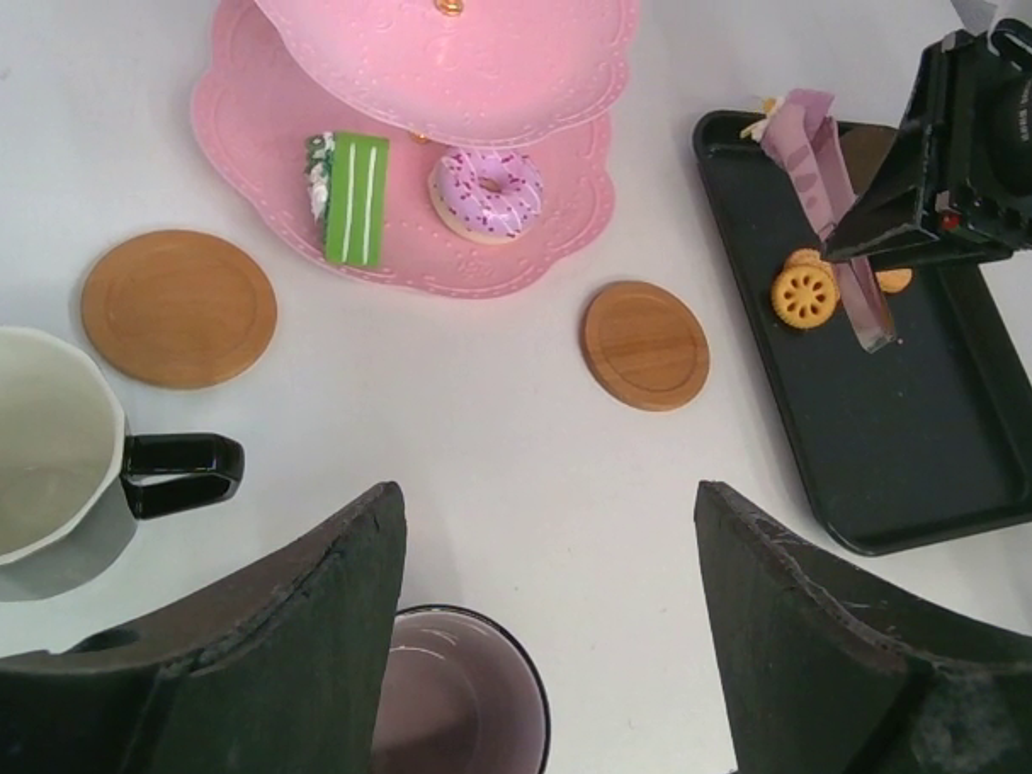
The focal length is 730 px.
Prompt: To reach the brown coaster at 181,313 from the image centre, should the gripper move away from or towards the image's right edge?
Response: Away from.

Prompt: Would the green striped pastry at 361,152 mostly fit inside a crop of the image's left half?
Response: Yes.

